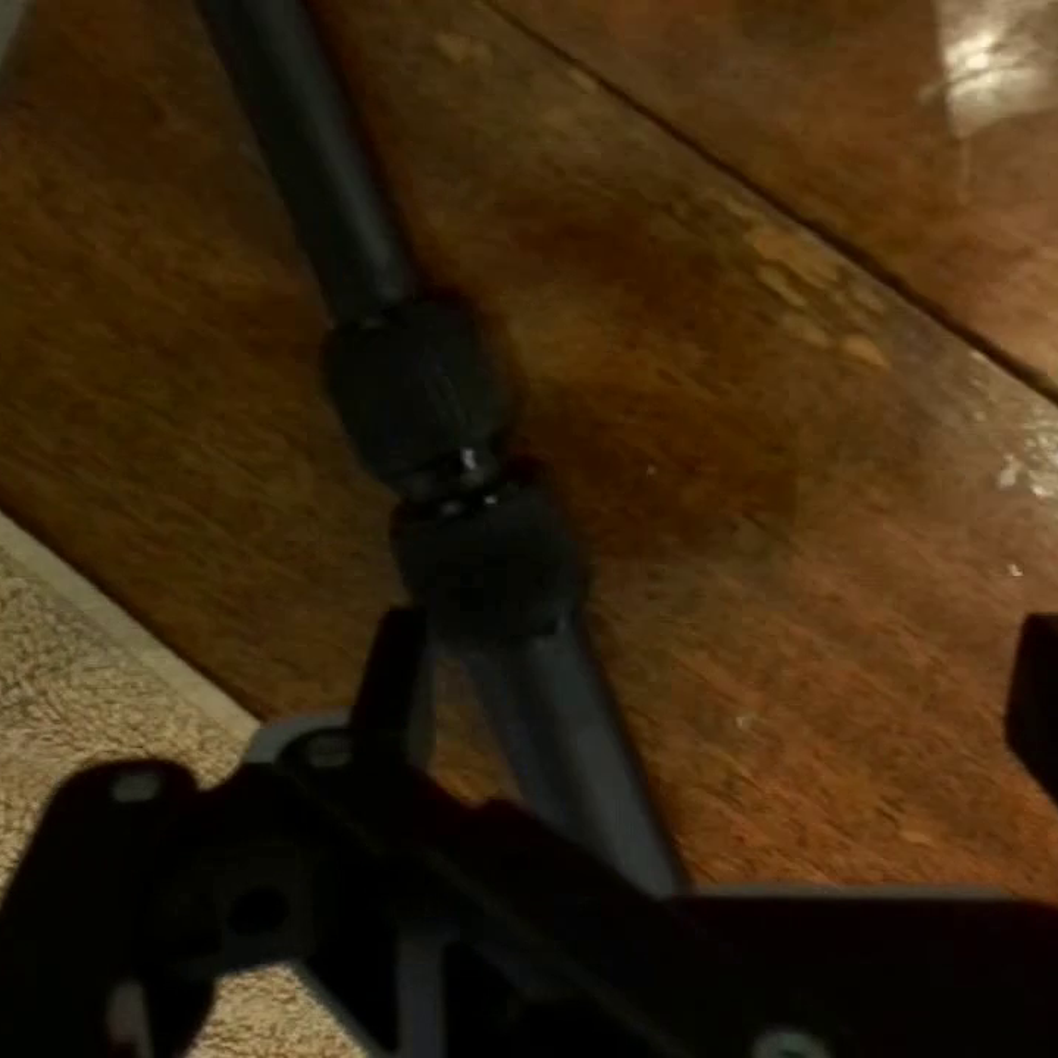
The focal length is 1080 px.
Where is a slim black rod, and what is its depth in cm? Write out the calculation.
Location: (268, 46)
Edge pixels: (266, 167), (357, 128)
Apparent size = sqrt((357 - 266)**2 + (167 - 128)**2) = 99 px
Real size ~ 1.8 cm
Depth = focal length * real size / apparent size = 1080 * 1.8 / 99 = 19.6 cm
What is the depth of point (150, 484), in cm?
22.0
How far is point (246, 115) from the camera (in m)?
0.19
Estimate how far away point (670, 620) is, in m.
0.22
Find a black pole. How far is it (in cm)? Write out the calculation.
Location: (490, 560)
Edge pixels: (375, 474), (510, 413)
Apparent size = sqrt((510 - 375)**2 + (474 - 413)**2) = 148 px
Real size ~ 2.7 cm
Depth = focal length * real size / apparent size = 1080 * 2.7 / 148 = 19.7 cm
